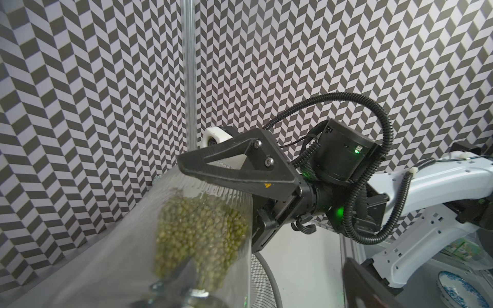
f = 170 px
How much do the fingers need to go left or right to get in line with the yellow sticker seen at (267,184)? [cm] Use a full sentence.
The lateral shift required before the jaws line up with the yellow sticker seen at (267,184) is 0.6 cm to the right.
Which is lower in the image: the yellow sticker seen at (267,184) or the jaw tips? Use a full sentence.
The jaw tips are lower in the image.
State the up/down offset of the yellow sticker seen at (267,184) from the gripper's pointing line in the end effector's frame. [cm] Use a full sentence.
For the arm to point straight at the yellow sticker seen at (267,184), its up/down shift in the gripper's own frame is 2.0 cm up.
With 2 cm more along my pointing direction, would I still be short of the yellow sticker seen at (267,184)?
Yes
